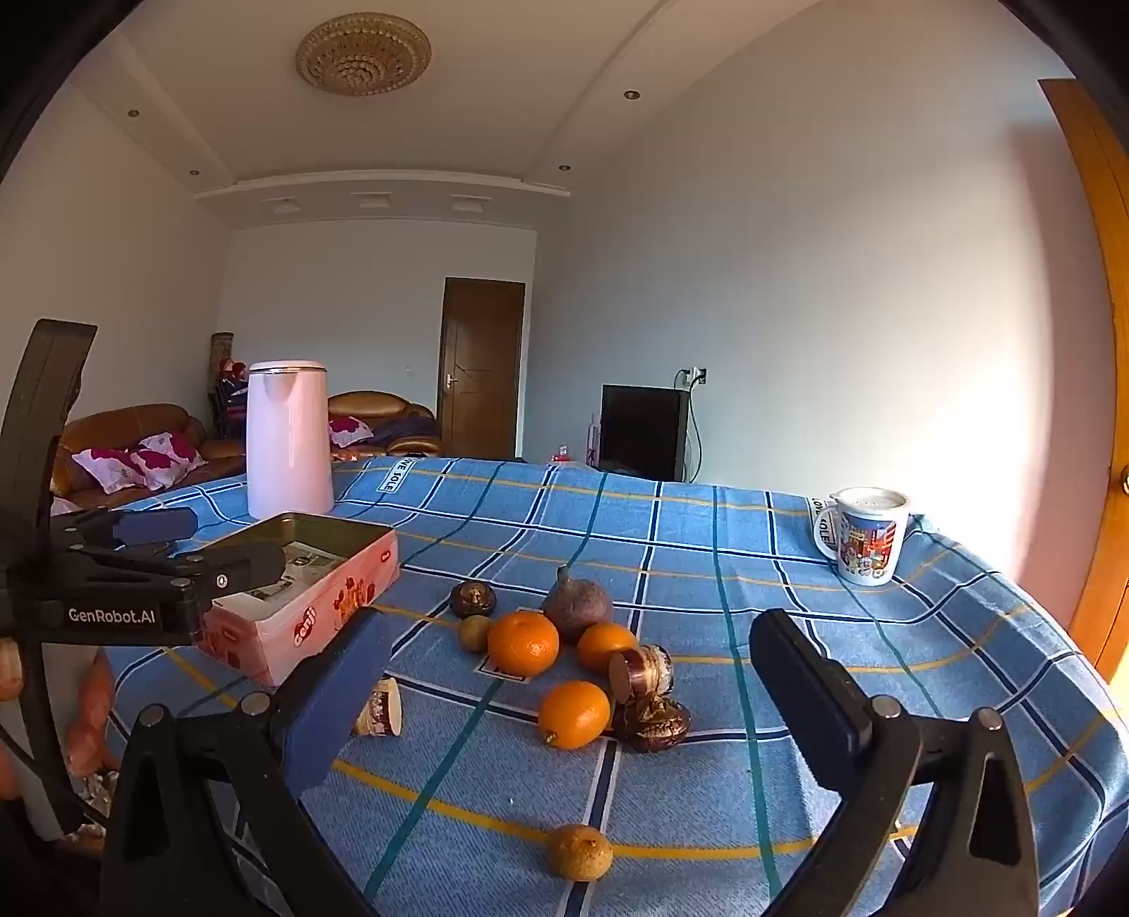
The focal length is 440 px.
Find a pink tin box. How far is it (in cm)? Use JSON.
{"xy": [311, 590], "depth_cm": 25.1}
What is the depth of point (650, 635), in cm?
31.5
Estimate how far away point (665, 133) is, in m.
1.880
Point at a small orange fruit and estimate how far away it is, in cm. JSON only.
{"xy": [523, 641], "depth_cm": 25.6}
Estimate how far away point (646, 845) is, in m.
0.138
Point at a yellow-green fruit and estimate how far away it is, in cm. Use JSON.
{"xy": [578, 851], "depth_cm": 11.9}
